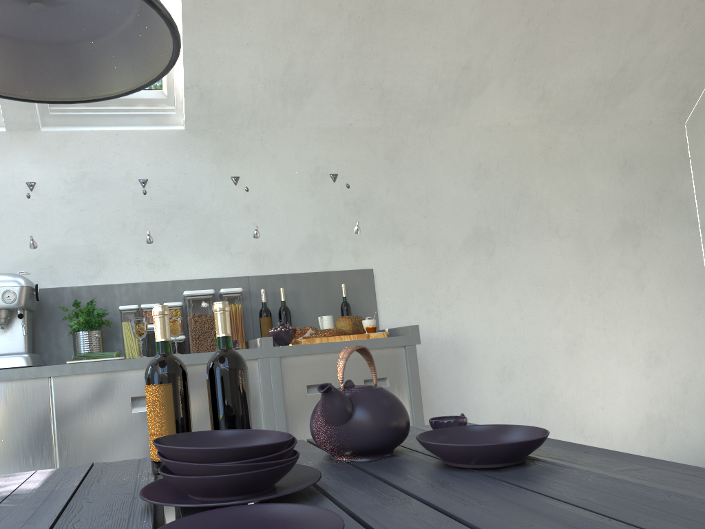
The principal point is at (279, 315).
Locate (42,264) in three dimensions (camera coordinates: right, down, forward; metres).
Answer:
(-1.29, -0.28, 3.30)

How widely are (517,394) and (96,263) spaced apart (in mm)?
2665

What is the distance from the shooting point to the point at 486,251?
382cm

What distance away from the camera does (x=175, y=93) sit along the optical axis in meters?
3.44

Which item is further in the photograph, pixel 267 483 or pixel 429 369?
pixel 429 369

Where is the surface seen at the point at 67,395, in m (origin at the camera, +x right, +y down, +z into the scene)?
(-0.96, 0.36, 2.75)

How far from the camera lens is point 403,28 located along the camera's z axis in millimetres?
3360

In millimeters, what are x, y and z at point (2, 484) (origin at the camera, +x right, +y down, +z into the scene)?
(-590, 358, 1280)

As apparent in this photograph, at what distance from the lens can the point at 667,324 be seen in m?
4.04

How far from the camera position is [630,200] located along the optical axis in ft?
13.3

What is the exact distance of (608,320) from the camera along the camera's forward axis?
3954 millimetres

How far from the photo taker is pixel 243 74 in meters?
3.36

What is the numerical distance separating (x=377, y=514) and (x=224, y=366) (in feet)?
1.73

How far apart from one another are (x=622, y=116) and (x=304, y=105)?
2218mm

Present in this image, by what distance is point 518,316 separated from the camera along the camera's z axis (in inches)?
151

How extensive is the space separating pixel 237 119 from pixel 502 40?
1.62 meters

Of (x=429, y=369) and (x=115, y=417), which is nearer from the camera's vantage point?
(x=115, y=417)

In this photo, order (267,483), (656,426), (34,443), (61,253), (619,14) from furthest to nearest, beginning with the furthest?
(656,426) > (619,14) > (61,253) > (34,443) > (267,483)

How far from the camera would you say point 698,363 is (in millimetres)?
4064

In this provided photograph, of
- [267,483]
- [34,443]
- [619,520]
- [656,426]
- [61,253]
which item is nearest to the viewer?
[619,520]

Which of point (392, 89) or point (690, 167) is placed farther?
point (690, 167)

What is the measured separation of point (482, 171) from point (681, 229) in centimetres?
151

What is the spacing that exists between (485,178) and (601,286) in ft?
3.45
